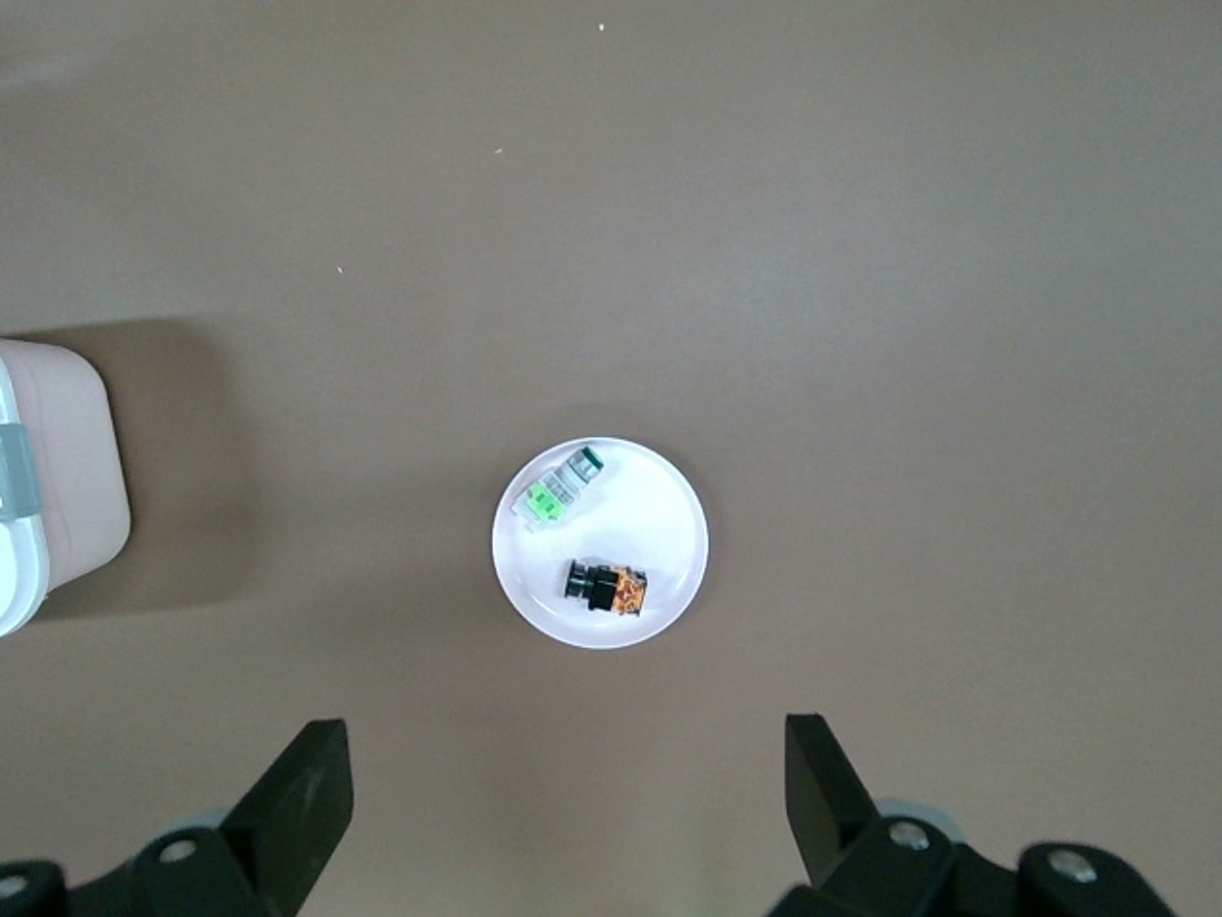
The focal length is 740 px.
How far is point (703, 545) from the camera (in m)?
0.633
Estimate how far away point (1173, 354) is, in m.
0.614
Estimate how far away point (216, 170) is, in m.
0.619
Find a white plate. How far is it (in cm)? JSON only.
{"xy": [638, 516], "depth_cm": 64.5}
